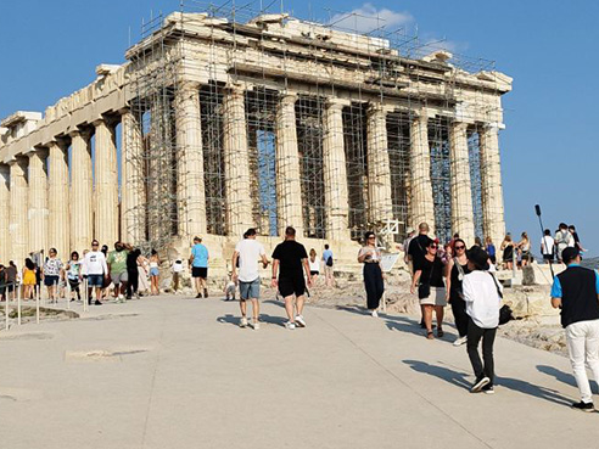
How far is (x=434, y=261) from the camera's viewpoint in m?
15.1

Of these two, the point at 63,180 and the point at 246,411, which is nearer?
the point at 246,411

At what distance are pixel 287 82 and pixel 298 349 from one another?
2717cm

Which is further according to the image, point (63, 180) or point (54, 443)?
point (63, 180)

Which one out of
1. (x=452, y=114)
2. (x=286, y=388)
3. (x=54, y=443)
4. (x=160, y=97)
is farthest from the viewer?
(x=452, y=114)

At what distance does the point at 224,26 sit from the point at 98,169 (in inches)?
328

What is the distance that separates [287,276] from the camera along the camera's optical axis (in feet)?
51.4

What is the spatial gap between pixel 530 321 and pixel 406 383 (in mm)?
8408

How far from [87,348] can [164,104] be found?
75.4ft

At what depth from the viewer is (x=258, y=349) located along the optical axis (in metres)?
13.2

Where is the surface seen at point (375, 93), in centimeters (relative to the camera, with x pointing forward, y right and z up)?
(4194, 338, 581)

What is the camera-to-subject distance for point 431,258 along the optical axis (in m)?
15.2

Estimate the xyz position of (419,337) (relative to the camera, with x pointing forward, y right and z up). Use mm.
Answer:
(14992, 1919, -1810)

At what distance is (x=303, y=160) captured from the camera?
4375 cm

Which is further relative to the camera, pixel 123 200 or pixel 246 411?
pixel 123 200

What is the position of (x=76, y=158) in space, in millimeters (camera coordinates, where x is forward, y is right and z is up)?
(41488, -9712, 2849)

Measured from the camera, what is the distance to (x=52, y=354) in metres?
13.0

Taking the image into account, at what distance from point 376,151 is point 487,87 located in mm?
7942

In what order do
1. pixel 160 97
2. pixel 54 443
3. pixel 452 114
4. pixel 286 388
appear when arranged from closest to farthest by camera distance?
1. pixel 54 443
2. pixel 286 388
3. pixel 160 97
4. pixel 452 114

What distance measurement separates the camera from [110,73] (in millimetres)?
39761

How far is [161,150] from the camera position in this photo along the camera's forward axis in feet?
118

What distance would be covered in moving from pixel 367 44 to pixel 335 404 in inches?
1344

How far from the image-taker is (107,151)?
39.8m
